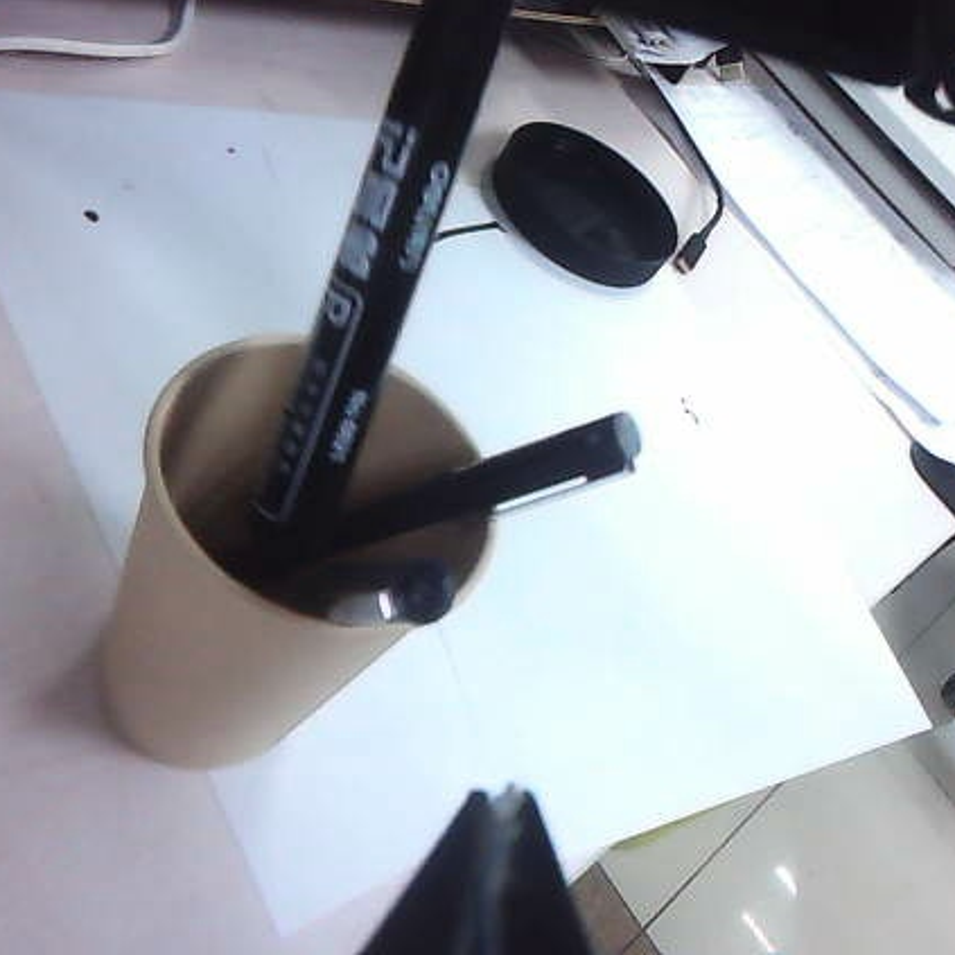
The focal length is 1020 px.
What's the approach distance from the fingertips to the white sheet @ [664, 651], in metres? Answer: The white sheet @ [664, 651]: 0.22 m.
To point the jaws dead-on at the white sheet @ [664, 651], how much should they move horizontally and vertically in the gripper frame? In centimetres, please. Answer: Shift 3 cm right and 17 cm down.
